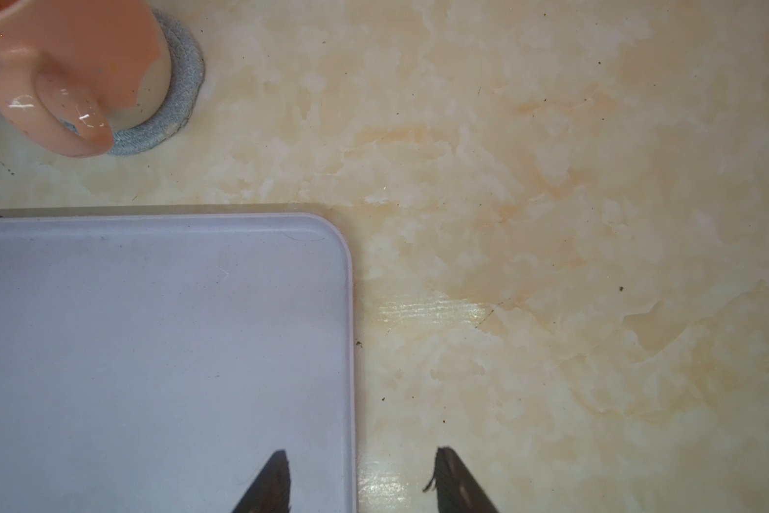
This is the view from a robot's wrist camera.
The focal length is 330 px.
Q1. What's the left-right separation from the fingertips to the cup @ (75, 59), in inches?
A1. Left: 6 in

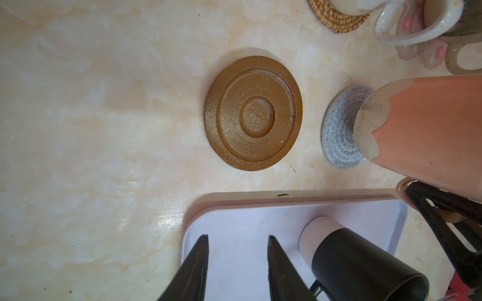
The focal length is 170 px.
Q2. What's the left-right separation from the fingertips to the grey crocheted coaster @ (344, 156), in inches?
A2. Right: 6 in

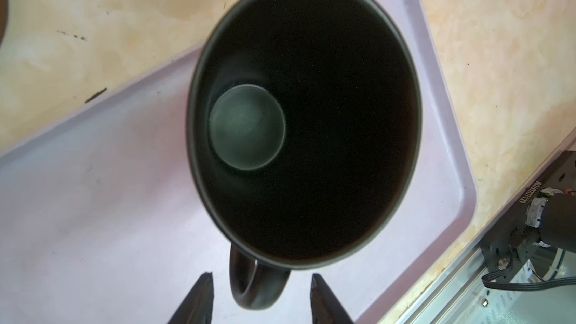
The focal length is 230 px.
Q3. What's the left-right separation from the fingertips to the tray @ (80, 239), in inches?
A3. Left: 4 in

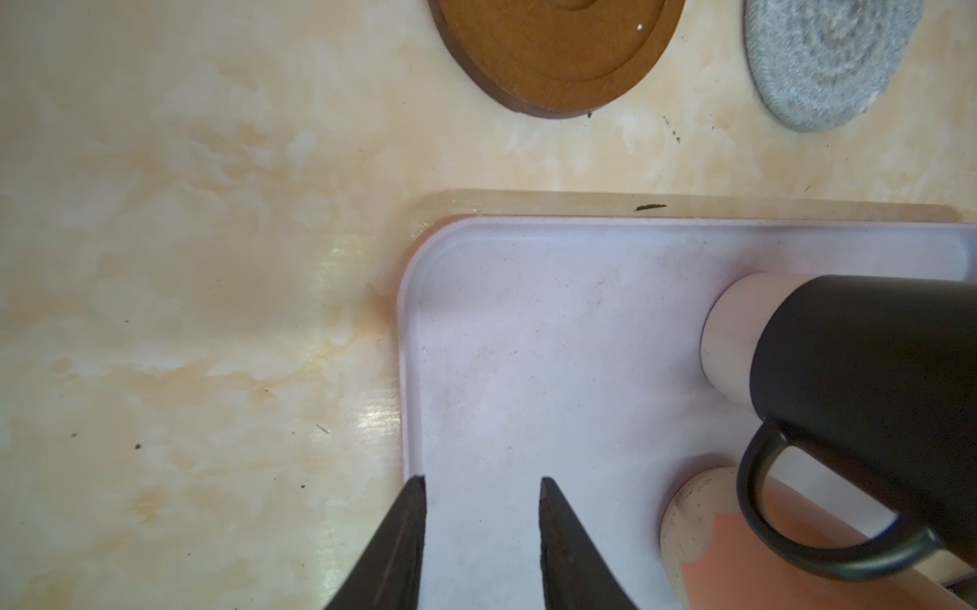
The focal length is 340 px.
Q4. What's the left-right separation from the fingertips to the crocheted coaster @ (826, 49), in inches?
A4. Right: 7 in

